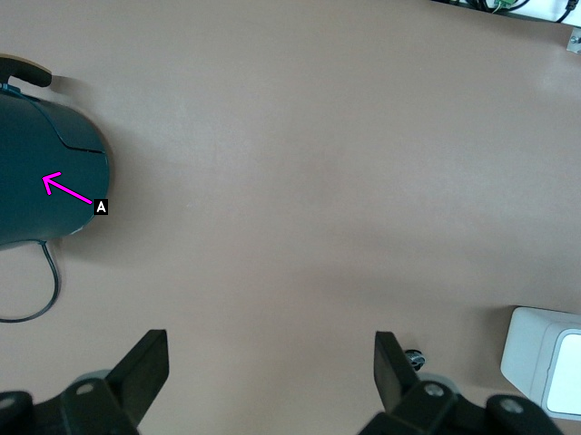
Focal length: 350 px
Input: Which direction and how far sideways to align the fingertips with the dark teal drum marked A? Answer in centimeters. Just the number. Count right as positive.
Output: -30.3
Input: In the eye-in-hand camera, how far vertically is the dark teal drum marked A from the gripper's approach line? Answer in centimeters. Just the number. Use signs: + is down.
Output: -9.2
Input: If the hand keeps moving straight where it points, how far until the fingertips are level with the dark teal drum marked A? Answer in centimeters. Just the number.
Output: 28.3
